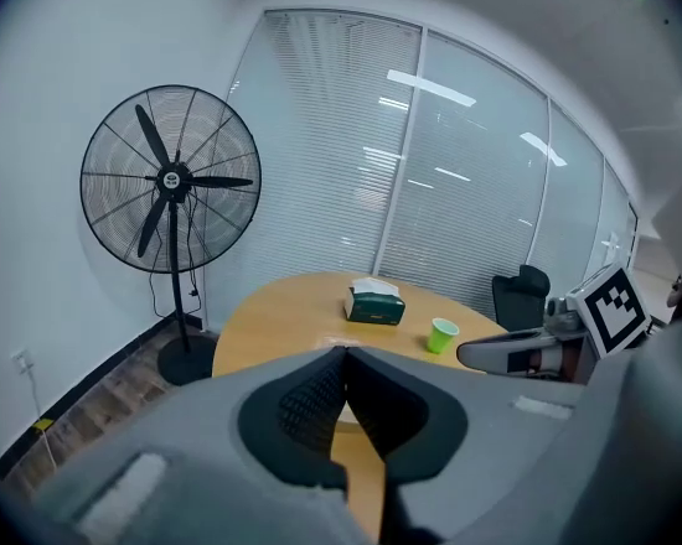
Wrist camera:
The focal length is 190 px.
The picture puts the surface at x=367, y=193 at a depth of 92 cm.
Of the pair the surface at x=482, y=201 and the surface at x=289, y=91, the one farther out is the surface at x=482, y=201.
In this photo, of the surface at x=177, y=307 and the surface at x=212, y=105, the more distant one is the surface at x=177, y=307.
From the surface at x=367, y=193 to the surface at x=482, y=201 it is 70 cm.
